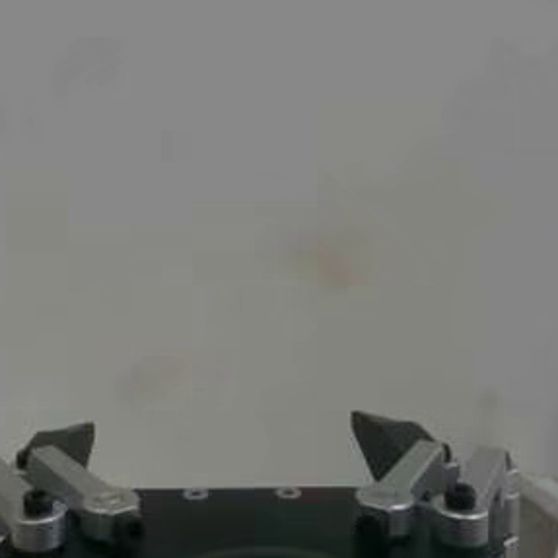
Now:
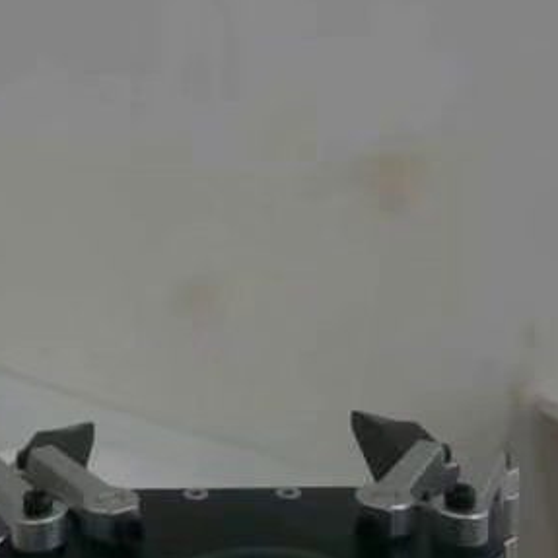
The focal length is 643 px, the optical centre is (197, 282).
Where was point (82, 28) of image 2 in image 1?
[24, 125]
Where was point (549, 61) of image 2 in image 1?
[483, 130]
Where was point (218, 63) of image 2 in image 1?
[157, 151]
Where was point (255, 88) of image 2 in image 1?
[194, 173]
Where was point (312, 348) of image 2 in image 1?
[266, 425]
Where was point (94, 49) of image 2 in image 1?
[36, 145]
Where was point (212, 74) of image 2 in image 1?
[152, 162]
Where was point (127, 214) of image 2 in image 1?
[75, 302]
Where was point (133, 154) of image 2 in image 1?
[78, 243]
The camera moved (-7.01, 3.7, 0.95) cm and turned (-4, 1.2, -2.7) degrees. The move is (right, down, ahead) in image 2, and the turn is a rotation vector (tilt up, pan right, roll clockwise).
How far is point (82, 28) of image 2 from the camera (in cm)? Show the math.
In image 1: (24, 125)
Lens distortion: small
Without the rotation = (24, 125) rotated by (4, -1.2, 2.7) degrees = (15, 67)
Shift in x = 15 − 82 = -67 px
Pixels from centre = 15 − 197 = -182 px
Depth = (focal length × move right − pixels from centre × move ahead) ÷ shift = (643 × (-7.01) − (-182) × 0.95) ÷ (-67) = (-4507.43 − (-172.9)) ÷ (-67) = -4334.53 ÷ (-67) = 64.7 cm
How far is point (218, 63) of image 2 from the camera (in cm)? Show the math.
In image 1: (157, 151)
Lens distortion: small
Without the rotation = (157, 151) rotated by (4, -1.2, 2.7) degrees = (150, 101)
Shift in x = 150 − 218 = -68 px
Pixels from centre = 150 − 197 = -47 px
Depth = (focal length × move right − pixels from centre × move ahead) ÷ shift = (643 × (-7.01) − (-47) × 0.95) ÷ (-68) = (-4507.43 − (-44.65)) ÷ (-68) = -4462.78 ÷ (-68) = 65.6 cm
